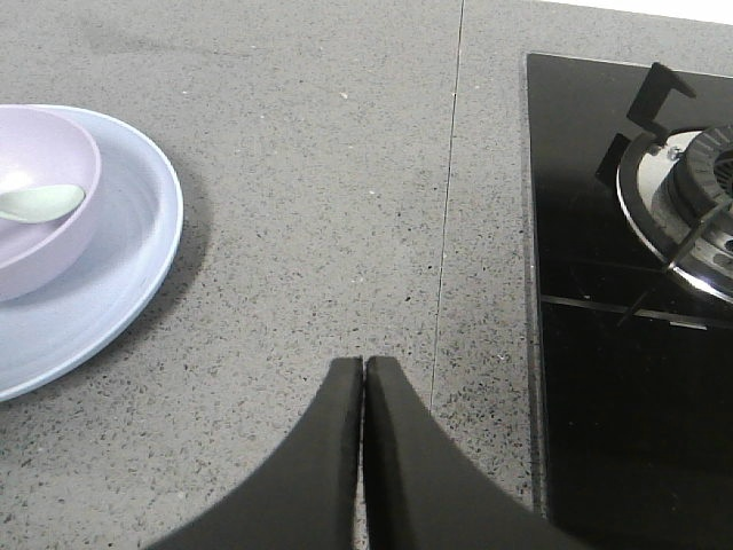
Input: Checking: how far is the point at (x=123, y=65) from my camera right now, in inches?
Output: 19.5 in from the camera.
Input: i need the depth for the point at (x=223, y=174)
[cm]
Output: Estimated at 41.3 cm.
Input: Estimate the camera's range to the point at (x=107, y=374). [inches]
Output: Estimated at 12.3 in.
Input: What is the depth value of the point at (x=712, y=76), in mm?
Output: 506 mm.
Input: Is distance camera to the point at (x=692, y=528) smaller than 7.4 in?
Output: no
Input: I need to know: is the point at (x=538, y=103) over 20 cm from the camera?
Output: yes
